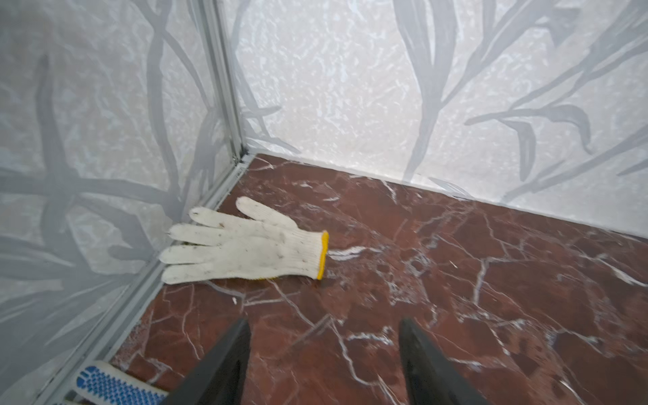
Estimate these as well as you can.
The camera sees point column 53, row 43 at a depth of 212 mm.
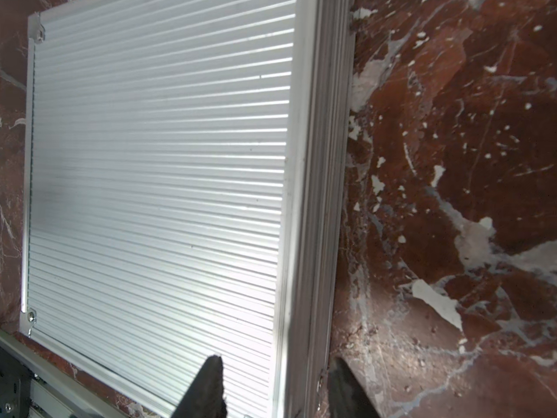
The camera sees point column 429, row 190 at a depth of 148 mm.
